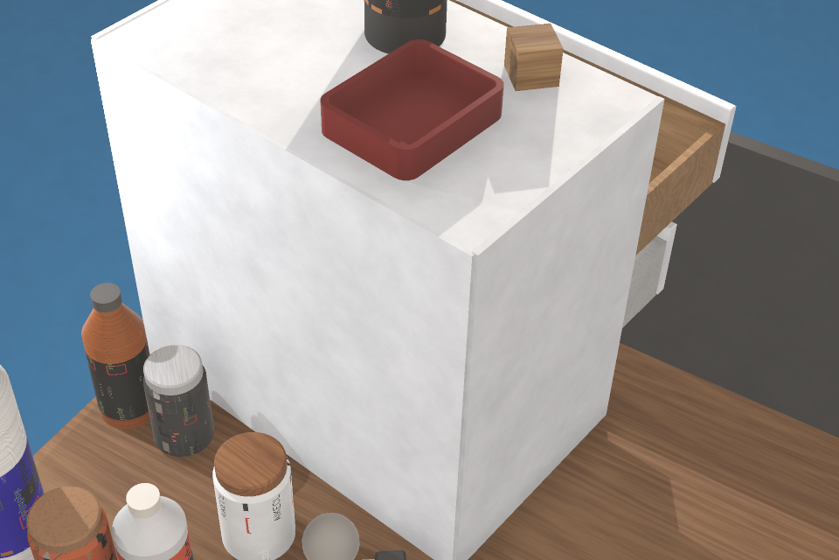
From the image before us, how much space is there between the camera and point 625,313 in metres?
1.360

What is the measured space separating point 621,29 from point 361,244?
109.12 inches

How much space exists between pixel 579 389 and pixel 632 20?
2586 mm

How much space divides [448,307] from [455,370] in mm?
69

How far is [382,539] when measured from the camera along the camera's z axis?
4.299ft

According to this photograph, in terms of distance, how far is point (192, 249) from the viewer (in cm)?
127.6

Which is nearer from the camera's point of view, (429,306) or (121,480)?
(429,306)

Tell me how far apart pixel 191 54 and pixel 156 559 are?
461mm

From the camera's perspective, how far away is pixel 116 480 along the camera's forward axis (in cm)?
135.7

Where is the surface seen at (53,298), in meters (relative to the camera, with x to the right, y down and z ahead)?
(-0.813, 0.042, 2.865)

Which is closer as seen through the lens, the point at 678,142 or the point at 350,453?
the point at 350,453

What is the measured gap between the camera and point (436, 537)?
1.266 meters

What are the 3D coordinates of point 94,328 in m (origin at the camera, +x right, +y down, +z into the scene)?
(-0.332, 0.050, 1.318)

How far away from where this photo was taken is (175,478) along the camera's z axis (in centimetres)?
136.1

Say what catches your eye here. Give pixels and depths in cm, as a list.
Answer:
- cube (533, 57): 111.8 cm
- ball (330, 538): 124.6 cm

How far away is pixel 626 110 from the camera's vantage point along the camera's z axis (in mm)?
1122

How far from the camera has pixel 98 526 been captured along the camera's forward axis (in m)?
1.159

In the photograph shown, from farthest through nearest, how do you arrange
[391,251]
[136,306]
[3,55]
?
1. [3,55]
2. [136,306]
3. [391,251]
